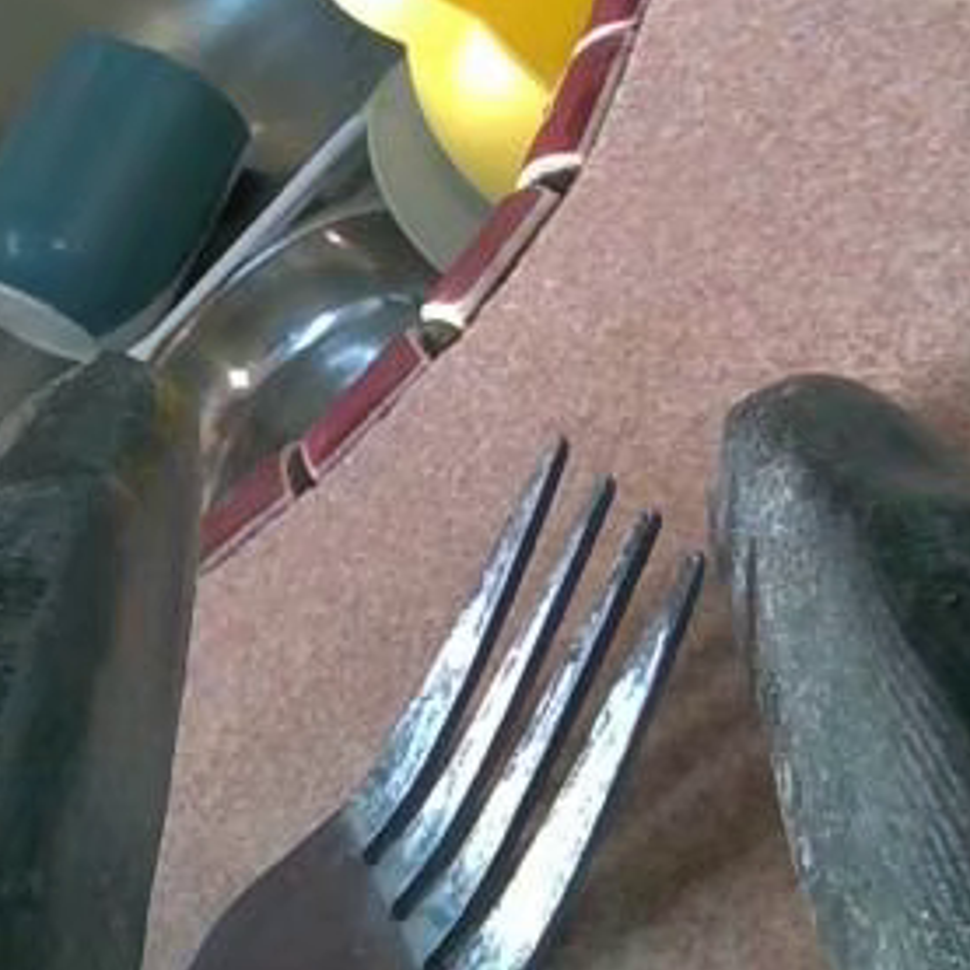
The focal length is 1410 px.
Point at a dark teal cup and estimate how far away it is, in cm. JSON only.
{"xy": [82, 222], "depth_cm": 45.8}
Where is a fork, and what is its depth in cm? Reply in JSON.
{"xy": [386, 940], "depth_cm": 10.7}
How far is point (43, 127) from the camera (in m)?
0.472
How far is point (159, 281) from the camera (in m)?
0.466
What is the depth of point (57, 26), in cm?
54.4
